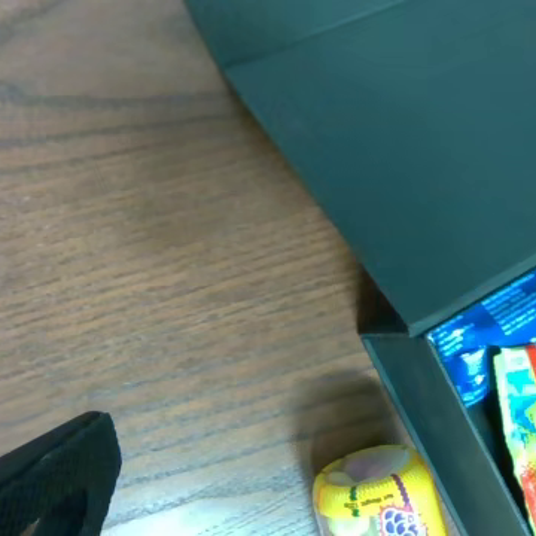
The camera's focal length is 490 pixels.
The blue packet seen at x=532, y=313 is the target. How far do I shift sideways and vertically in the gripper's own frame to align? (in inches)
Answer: Right: 3.8 in; down: 2.1 in.
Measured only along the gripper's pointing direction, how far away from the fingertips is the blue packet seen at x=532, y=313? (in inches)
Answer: Roughly 5.3 in.
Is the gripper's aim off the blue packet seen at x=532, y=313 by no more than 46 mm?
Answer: No.
